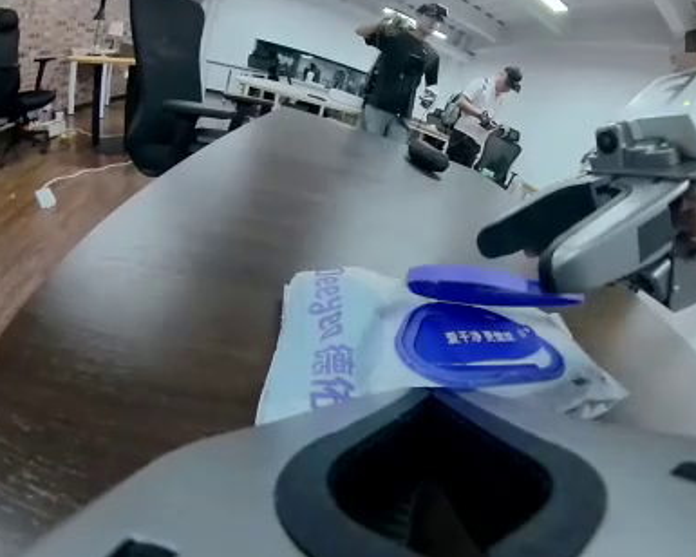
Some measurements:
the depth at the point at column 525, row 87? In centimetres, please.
roughly 264.3 cm
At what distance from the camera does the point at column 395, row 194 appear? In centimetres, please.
roughly 40.3 cm
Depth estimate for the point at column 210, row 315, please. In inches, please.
roughly 6.0 in
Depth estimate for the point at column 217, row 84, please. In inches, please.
roughly 167.5 in
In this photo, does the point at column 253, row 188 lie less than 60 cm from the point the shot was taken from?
yes
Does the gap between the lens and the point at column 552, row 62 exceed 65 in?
yes
